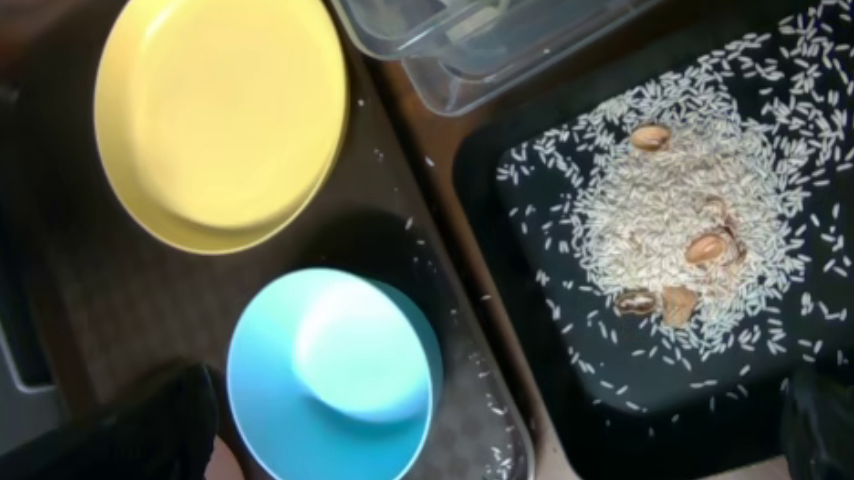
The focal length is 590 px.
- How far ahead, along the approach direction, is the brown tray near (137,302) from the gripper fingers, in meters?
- Roughly 0.257 m.
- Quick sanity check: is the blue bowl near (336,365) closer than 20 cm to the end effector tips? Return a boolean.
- False
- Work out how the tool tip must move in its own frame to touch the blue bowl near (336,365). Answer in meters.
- 0.092 m left, 0.162 m down, 0.204 m forward.
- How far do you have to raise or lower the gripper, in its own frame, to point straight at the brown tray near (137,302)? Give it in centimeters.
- 15.5 cm down.
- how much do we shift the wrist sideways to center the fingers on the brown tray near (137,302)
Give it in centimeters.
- 23.9 cm left.
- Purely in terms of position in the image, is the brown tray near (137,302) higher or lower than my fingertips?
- Higher.
